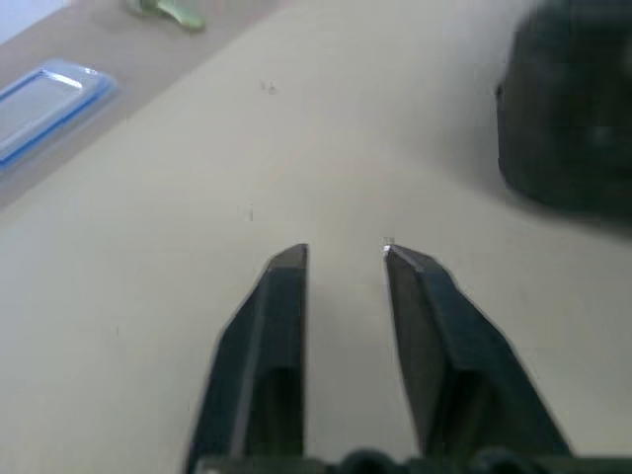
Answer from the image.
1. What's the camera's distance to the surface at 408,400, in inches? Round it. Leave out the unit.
3
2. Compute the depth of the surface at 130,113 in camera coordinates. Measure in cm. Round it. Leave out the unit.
21
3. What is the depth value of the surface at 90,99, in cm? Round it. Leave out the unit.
23
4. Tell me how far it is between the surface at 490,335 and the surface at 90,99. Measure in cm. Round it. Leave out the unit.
25
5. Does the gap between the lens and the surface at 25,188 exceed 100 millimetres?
Yes
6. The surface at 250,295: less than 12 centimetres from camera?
Yes
